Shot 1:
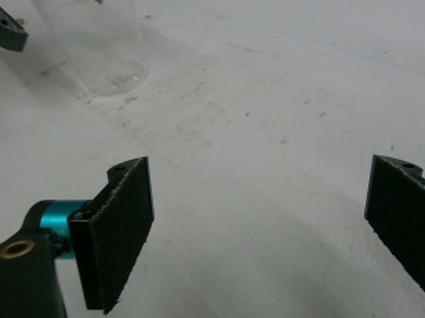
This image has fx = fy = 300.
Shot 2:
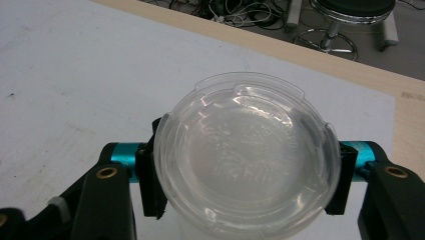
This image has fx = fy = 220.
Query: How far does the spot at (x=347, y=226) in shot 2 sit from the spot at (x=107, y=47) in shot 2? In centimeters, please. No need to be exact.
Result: 42
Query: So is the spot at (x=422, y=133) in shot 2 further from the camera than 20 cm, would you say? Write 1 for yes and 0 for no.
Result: 1
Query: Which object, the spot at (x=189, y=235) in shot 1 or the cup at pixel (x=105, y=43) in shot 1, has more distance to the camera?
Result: cup at pixel (x=105, y=43) in shot 1
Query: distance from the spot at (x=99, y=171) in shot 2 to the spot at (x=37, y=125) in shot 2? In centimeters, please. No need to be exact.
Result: 29
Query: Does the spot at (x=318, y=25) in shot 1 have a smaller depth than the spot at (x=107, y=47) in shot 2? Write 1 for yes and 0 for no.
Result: 1
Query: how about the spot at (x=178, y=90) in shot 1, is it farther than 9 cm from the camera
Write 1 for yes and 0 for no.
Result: 1
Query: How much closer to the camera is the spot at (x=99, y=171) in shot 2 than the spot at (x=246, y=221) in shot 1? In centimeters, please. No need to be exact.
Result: 7
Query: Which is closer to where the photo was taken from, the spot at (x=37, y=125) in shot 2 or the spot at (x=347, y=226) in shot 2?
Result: spot at (x=347, y=226) in shot 2
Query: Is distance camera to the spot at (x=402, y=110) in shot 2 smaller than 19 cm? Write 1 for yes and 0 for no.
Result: 0
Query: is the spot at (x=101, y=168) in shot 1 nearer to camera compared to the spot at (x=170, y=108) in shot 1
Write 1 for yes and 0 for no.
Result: 1
